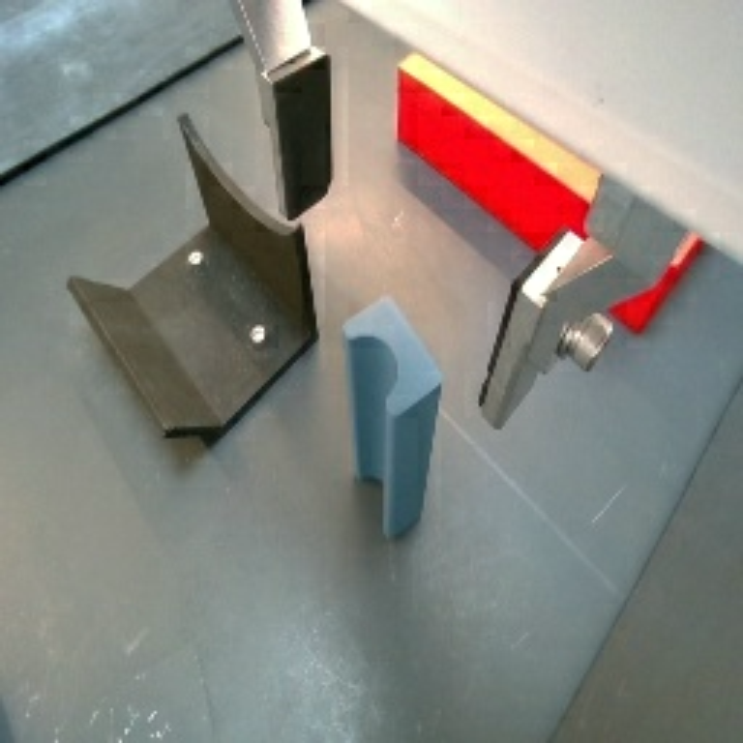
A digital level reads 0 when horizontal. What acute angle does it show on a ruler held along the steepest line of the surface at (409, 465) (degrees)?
90°
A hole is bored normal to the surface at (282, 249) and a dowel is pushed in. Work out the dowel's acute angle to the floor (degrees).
1°
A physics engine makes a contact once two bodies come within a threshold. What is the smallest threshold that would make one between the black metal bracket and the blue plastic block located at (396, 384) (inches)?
2.7 inches
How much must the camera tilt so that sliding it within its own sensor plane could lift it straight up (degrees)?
55°
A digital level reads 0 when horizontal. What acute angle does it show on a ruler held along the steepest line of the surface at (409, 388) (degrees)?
1°
